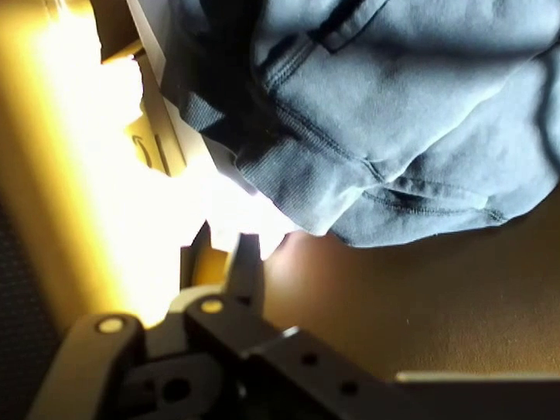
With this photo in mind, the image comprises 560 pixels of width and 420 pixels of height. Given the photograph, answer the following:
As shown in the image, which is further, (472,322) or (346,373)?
(472,322)

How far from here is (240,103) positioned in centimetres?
38.5

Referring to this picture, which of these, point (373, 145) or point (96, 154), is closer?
point (373, 145)

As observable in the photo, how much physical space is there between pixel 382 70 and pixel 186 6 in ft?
0.451

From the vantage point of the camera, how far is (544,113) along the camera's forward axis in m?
0.439

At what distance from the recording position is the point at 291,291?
507mm

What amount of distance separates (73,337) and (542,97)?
16.60 inches

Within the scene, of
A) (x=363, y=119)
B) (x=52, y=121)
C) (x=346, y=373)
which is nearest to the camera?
(x=346, y=373)

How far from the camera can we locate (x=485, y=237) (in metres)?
0.487

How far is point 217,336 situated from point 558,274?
415 mm

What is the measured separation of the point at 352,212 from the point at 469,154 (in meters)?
0.098

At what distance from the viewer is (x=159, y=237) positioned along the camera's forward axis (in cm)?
51.4

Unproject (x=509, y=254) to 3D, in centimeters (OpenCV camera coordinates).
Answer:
(19.4, 3.8, 47.0)

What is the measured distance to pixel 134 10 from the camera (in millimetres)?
410

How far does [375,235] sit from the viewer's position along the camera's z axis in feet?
1.467

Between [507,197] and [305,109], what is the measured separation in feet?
0.685

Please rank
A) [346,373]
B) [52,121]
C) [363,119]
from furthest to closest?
[52,121] > [363,119] > [346,373]

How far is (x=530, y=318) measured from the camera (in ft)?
1.404

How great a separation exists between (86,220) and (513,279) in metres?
0.355

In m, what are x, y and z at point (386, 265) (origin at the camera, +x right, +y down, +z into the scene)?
(0.093, 0.049, 0.493)

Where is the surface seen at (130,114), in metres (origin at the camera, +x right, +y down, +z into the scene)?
(-0.115, -0.075, 0.446)

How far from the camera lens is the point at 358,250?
0.512m

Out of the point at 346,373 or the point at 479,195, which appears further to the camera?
the point at 479,195
